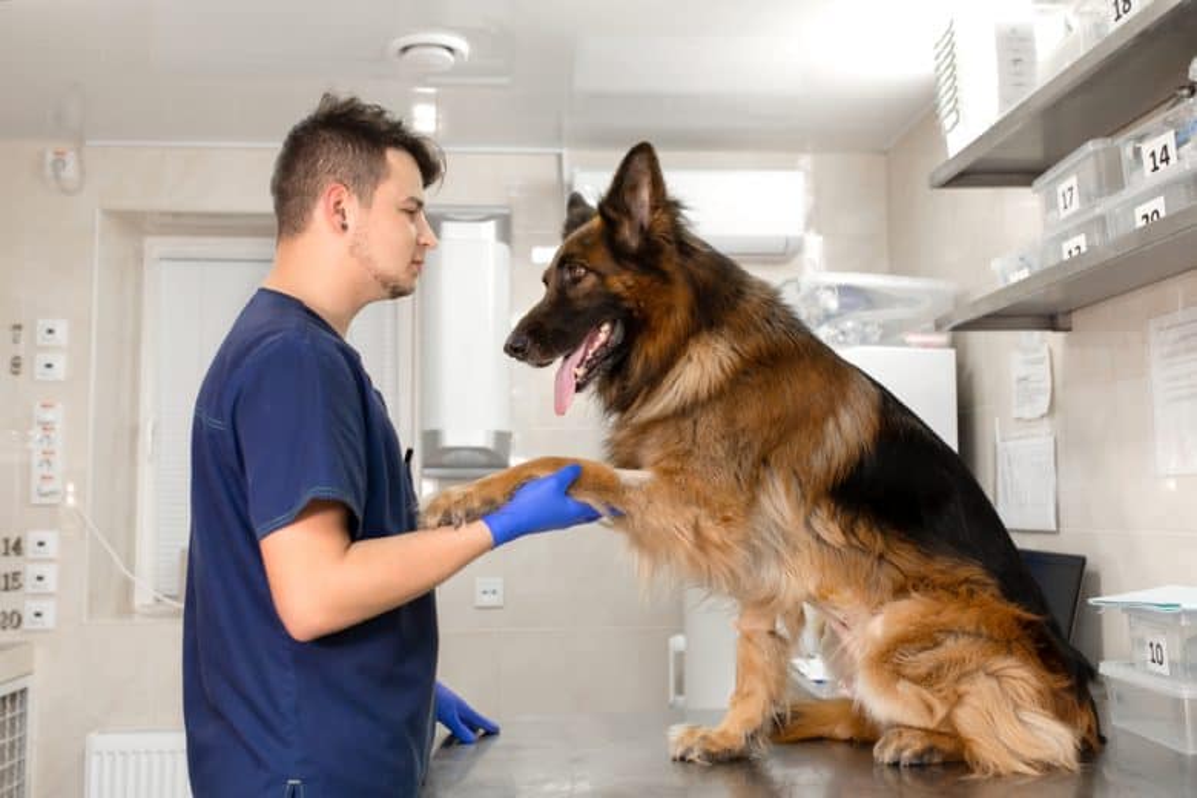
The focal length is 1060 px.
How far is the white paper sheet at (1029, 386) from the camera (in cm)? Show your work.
Edges: (1031, 345), (1032, 420)
Real size ≈ 21.4 cm
Apparent size = √((1032 - 1031)² + (420 - 345)²) = 75 px
Distance from the camera = focal length · real size / apparent size = 1060 · 21.4 / 75 = 302.5 cm
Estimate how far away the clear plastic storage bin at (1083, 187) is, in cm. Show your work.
Edges: (1040, 205), (1120, 155)
Real size ≈ 19.6 cm
Apparent size = √((1120 - 1040)² + (205 - 155)²) = 94 px
Distance from the camera = focal length · real size / apparent size = 1060 · 19.6 / 94 = 221.0 cm
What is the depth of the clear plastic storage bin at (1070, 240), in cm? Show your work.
Edges: (1041, 253), (1106, 222)
Real size ≈ 15.0 cm
Apparent size = √((1106 - 1041)² + (253 - 222)²) = 72 px
Distance from the camera = focal length · real size / apparent size = 1060 · 15.0 / 72 = 220.8 cm
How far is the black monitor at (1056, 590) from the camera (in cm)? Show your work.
Edges: (1067, 553), (1067, 637)
Real size ≈ 21.2 cm
Apparent size = 637 - 553 = 84 px
Distance from the camera = focal length · real size / apparent size = 1060 · 21.2 / 84 = 267.5 cm
